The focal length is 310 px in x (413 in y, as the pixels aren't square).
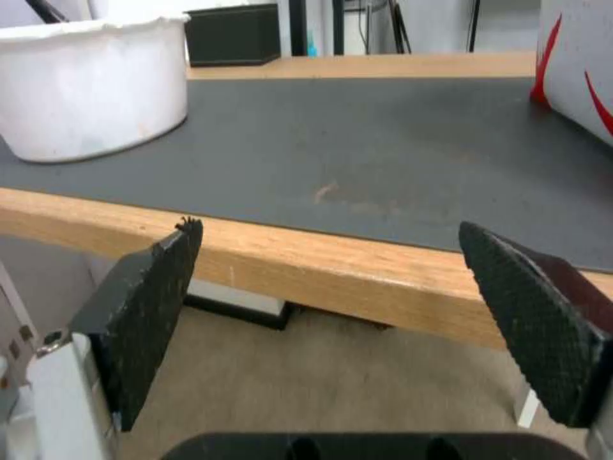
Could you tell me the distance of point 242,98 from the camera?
19.25 inches

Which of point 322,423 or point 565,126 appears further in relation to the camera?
point 322,423

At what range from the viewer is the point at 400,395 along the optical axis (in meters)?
1.003

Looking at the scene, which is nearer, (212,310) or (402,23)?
(212,310)

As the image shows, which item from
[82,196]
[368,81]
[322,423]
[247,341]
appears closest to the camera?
[82,196]

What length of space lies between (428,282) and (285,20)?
3.335 ft

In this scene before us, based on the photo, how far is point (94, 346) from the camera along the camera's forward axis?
7.0 cm

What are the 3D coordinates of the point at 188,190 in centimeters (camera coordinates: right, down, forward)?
(-10.0, -2.3, 26.4)

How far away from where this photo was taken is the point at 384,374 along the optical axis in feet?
3.478

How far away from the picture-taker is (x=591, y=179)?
226mm

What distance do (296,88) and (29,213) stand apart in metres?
0.369

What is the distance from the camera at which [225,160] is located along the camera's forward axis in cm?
30.5

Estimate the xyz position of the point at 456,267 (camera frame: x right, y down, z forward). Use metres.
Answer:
(0.083, 0.017, 0.172)

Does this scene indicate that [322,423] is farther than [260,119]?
Yes

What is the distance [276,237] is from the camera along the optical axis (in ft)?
0.679

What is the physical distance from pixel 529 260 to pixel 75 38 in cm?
34.7

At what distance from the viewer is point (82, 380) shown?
0.062 meters

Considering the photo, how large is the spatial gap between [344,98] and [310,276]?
30.4 cm

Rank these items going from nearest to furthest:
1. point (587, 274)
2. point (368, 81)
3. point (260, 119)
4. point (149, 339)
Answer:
point (149, 339) → point (587, 274) → point (260, 119) → point (368, 81)

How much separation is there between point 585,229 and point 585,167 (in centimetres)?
8.3

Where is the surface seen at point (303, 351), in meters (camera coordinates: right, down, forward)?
(-0.012, 0.342, 1.150)

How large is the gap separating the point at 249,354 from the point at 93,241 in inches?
37.78

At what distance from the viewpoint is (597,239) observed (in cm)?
17.6
